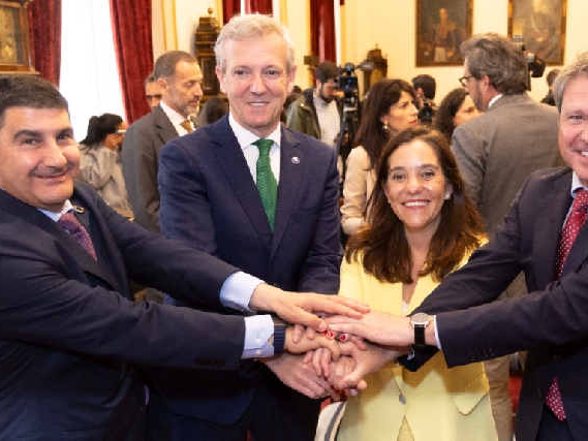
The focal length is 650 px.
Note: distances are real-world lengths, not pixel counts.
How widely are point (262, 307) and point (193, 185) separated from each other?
454 millimetres

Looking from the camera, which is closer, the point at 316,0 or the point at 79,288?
the point at 79,288

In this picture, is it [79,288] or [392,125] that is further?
[392,125]

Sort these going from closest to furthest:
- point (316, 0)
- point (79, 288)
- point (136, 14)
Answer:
point (79, 288) < point (136, 14) < point (316, 0)

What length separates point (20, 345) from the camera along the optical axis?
1566mm

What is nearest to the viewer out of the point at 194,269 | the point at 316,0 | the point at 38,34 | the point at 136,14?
the point at 194,269

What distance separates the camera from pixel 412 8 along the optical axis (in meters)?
13.8

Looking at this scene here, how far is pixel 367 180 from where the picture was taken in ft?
11.8

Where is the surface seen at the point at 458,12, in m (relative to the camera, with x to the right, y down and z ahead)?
(3.40, -4.30, 13.41)

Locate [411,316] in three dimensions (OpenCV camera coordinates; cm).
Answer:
(34, 28, 189)

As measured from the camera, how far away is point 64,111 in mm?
1696

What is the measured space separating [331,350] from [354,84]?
11.4 feet

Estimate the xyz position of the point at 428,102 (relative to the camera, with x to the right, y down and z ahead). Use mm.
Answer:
(1146, -1005, 5520)

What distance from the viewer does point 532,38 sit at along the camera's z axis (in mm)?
12706

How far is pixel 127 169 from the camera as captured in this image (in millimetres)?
3807

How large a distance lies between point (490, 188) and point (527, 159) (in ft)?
0.74

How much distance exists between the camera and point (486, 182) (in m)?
3.28

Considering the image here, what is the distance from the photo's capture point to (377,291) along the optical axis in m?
2.12

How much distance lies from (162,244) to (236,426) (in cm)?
60

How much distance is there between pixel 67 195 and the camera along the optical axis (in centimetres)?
166

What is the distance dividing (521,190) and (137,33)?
5944 millimetres

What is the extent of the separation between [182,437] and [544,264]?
1.19 metres

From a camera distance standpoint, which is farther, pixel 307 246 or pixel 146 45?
pixel 146 45
